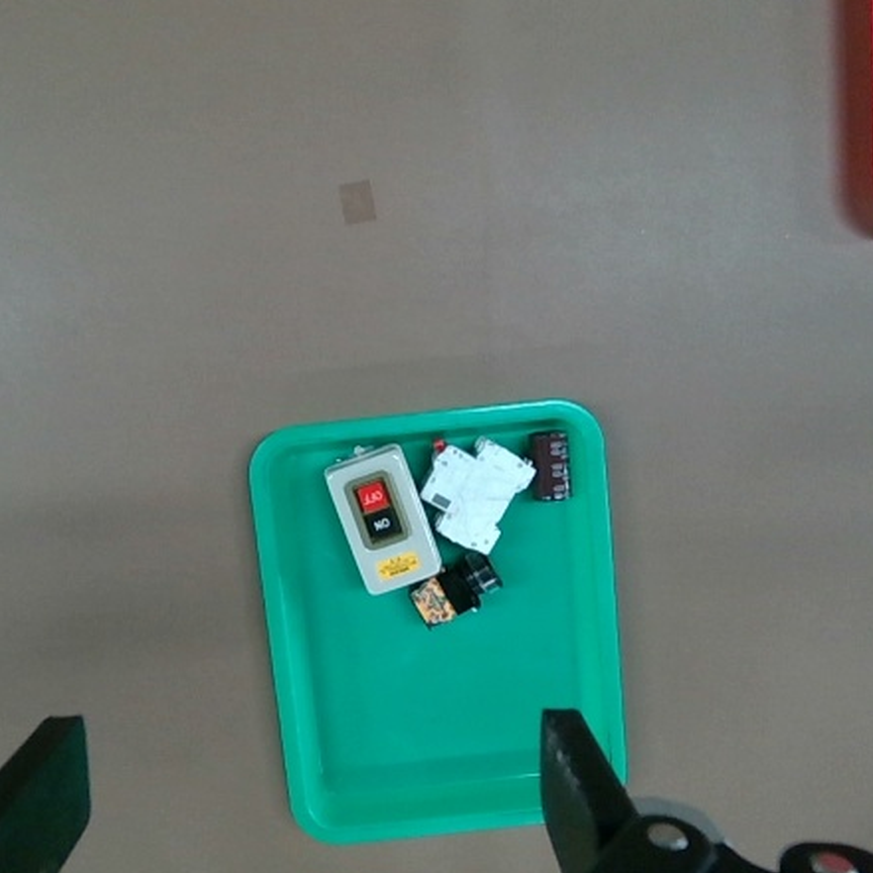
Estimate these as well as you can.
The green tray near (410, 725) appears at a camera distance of 61.9 centimeters.
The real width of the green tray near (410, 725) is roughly 26.3 centimeters.
